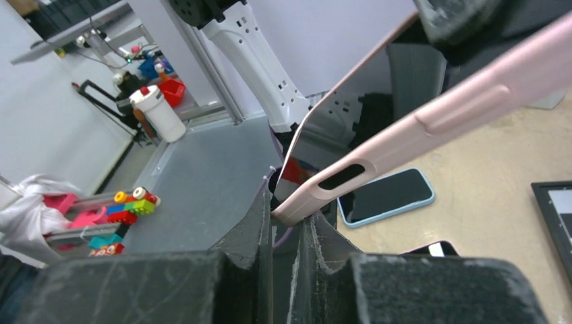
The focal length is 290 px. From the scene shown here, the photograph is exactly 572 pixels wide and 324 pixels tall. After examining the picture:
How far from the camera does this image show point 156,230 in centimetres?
65.6

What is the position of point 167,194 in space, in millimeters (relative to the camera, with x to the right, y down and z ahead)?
(-314, 71, 739)

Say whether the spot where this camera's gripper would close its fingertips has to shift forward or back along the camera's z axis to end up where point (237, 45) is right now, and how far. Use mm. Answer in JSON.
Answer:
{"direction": "forward", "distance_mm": 258}

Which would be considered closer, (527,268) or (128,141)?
(527,268)

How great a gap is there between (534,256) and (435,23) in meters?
0.42

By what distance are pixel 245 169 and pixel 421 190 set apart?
39.0cm

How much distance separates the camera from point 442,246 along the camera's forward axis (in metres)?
0.40

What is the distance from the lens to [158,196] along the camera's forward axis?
746mm

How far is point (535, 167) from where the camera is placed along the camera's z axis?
441 millimetres

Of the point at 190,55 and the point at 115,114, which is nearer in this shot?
the point at 190,55

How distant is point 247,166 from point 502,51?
0.65 m

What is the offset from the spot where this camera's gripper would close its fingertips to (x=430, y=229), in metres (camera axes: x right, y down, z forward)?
(0.209, 0.069, 0.288)

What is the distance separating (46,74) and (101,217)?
238.0cm

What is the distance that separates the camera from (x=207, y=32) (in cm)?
40.3

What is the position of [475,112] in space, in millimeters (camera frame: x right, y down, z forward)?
(40, -12, 63)

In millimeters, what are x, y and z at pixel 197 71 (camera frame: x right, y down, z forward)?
(-325, -327, 1013)

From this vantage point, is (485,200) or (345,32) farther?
(345,32)

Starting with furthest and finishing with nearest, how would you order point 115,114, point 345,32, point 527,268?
point 115,114 → point 345,32 → point 527,268

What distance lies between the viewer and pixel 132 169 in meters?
2.76

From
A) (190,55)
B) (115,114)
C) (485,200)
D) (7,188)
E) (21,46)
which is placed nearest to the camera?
(485,200)

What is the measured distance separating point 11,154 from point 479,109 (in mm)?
2784

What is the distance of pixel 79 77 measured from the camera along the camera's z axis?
2.63 m

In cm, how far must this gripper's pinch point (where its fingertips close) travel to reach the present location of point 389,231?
35.6

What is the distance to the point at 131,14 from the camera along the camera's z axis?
39.17 inches

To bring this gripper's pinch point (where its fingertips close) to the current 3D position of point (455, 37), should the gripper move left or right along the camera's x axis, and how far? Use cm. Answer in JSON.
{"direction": "right", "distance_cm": 4.4}

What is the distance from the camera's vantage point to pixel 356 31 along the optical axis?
0.67 m

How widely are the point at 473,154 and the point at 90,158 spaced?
2.97m
